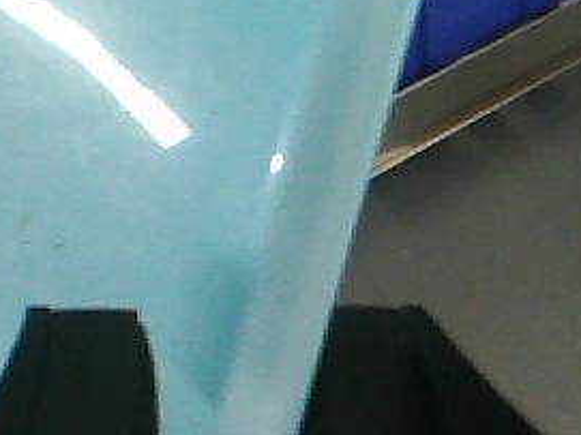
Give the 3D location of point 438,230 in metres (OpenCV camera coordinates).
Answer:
(0.168, 0.013, 1.232)

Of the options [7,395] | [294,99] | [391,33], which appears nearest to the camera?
[7,395]

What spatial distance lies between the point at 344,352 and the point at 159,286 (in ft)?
0.350

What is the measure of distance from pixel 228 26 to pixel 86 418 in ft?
0.358

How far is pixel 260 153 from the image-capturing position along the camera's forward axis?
0.198m

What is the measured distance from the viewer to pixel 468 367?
10.1 centimetres

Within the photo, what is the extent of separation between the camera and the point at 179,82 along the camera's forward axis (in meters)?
0.191

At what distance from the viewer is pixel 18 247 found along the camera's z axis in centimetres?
20.3

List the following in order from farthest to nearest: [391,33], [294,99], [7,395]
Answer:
[294,99] → [391,33] → [7,395]

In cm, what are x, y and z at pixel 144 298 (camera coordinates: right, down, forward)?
(-2.8, 1.6, 20.8)

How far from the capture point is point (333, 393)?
10.0cm

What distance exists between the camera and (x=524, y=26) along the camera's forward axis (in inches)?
42.71

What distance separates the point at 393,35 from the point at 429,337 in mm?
51

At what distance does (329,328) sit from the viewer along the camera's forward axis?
11.0cm

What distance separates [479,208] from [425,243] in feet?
0.236

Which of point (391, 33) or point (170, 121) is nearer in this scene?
point (391, 33)

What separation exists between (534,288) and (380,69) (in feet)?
3.758

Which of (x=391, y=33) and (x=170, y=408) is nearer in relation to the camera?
(x=391, y=33)

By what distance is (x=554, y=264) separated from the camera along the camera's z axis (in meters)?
1.265

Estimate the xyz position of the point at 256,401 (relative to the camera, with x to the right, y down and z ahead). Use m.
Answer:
(-0.004, 0.019, 0.111)

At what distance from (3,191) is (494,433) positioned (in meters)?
0.134

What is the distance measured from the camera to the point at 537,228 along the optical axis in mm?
1260
